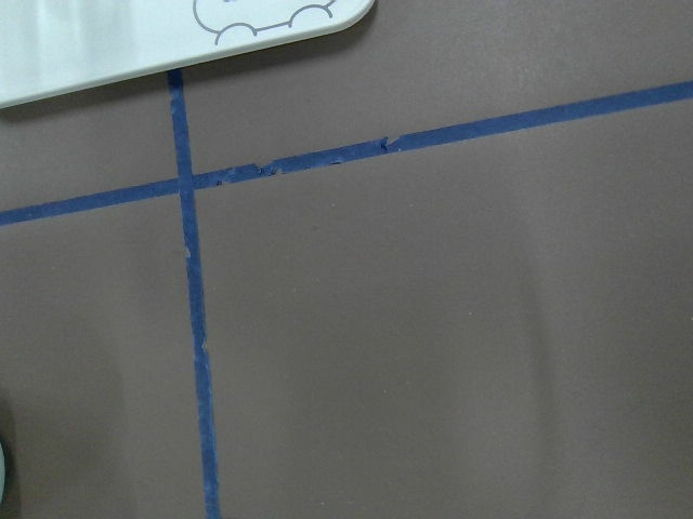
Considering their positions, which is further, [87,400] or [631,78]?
[87,400]

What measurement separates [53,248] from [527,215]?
0.304 meters

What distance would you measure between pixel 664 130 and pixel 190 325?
300 mm

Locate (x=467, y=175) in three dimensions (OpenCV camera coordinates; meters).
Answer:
(0.070, -0.048, 0.294)

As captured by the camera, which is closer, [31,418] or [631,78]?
[631,78]

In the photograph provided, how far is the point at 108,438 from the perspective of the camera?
0.314m

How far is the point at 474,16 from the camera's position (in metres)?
0.303

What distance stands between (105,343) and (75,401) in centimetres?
4.2

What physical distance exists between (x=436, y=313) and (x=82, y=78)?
28.2 centimetres

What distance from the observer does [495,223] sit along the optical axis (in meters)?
0.289

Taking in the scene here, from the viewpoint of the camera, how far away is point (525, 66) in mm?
295

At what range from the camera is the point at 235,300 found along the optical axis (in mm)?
310

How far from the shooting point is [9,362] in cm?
33.1

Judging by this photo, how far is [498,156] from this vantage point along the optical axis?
11.49 inches

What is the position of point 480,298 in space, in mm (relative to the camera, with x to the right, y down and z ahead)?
(76, 23, 286)

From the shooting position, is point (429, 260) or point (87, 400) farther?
point (87, 400)

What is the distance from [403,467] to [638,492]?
0.123 metres

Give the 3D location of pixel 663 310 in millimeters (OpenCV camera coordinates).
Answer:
(170, 29, 270)

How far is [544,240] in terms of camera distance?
0.929 feet

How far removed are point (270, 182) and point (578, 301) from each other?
0.194m

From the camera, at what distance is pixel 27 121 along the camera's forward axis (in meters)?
0.349
